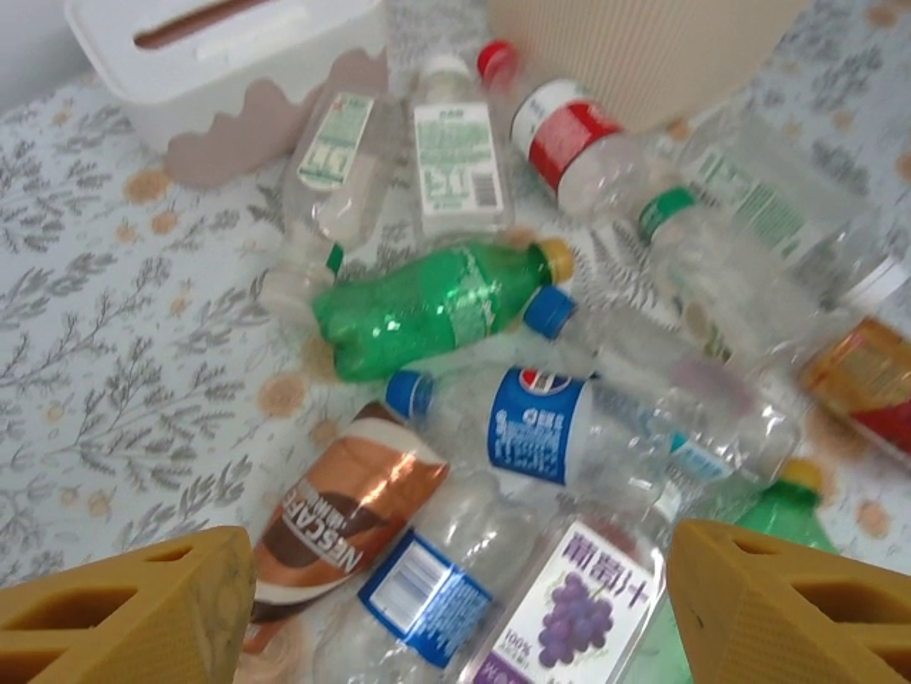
Looking from the camera, where would a wedge on the blue-labelled bottle near x=550, y=425 stop it from drifting sideways into the brown coffee bottle near x=350, y=515, right or left?
[A] right
[B] left
B
If someone looked at this image through the back of the sheet, on which side of the blue-labelled bottle near x=550, y=425 would they see the brown coffee bottle near x=350, y=515, left or right?
[A] left
[B] right
B
